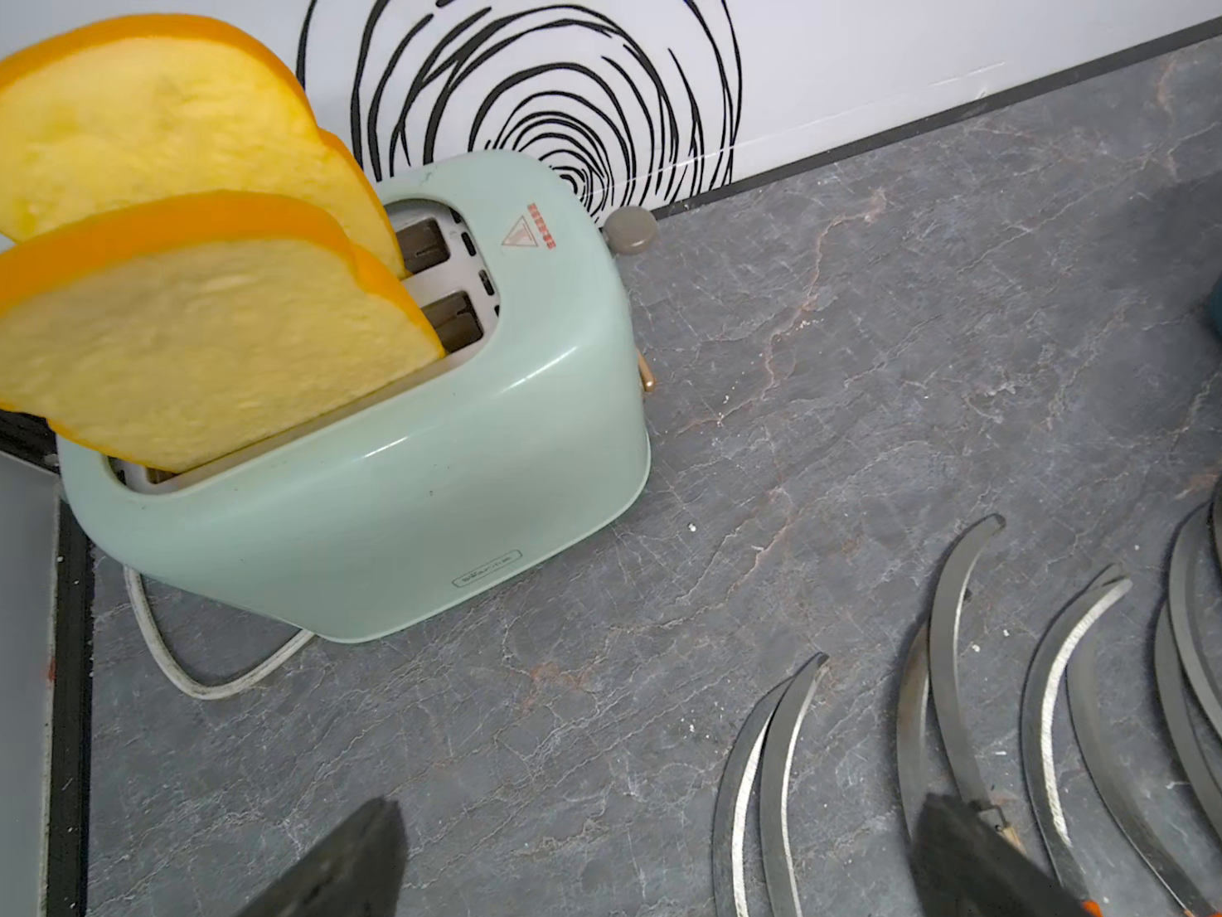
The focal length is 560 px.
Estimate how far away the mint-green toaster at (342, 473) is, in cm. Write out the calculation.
Physical size ≈ 20.9 cm
Endpoints: (196, 592), (611, 258)
Size in the image = √((611 - 196)² + (592 - 258)²) = 533 px
Depth = focal length · physical size / size in the image = 560 · 20.9 / 533 = 22.0 cm
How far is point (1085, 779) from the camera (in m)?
0.297
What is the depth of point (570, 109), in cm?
39.7
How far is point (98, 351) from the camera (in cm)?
14.6
